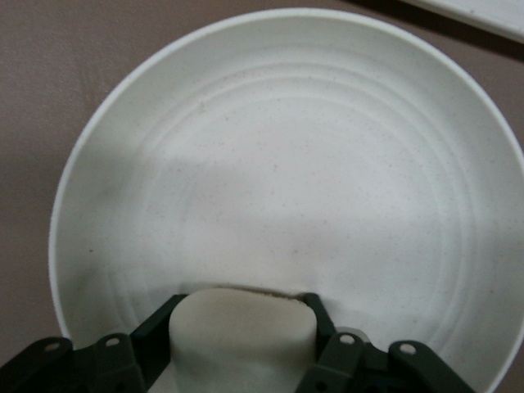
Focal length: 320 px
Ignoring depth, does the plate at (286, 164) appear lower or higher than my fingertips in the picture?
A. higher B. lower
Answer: A. higher
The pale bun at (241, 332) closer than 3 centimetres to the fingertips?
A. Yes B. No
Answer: B. No
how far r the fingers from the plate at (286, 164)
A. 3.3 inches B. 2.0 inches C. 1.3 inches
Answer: A. 3.3 inches
